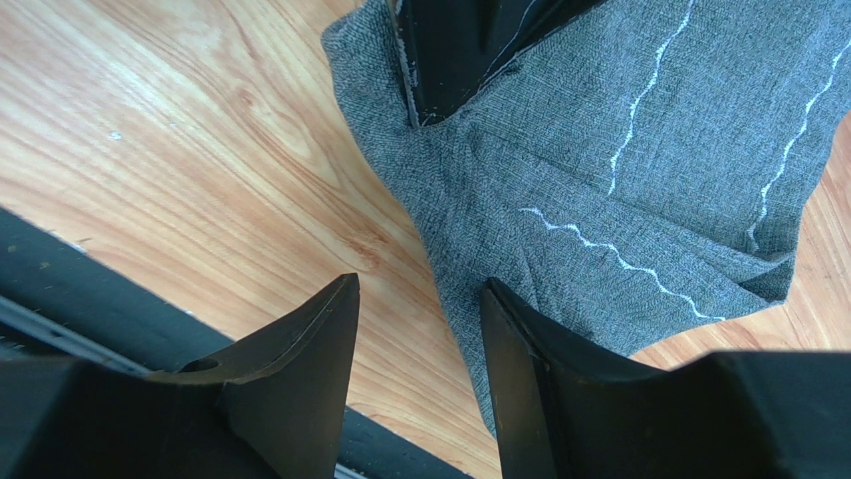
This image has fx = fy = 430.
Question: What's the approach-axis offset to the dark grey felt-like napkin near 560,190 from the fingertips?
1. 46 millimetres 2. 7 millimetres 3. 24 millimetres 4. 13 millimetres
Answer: 1

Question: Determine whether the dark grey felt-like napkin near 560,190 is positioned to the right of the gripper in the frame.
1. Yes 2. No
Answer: 1

